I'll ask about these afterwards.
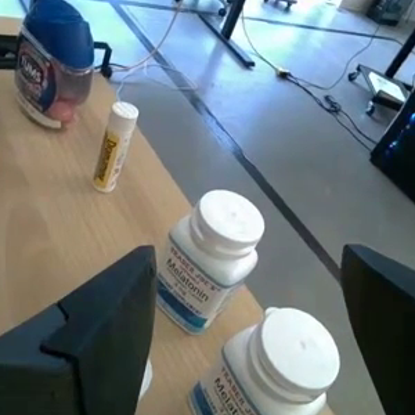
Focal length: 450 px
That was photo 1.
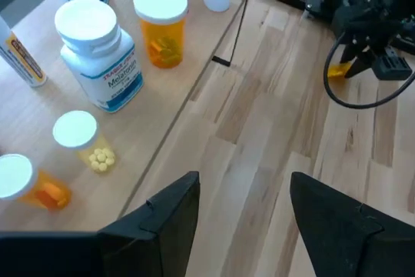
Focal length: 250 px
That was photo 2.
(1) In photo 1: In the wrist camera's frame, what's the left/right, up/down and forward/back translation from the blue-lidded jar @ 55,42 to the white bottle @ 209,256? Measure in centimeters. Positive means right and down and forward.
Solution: (11.1, 14.0, -8.2)
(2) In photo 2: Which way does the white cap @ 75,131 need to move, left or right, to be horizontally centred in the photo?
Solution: right
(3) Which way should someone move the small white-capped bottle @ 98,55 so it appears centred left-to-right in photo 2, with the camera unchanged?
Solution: right
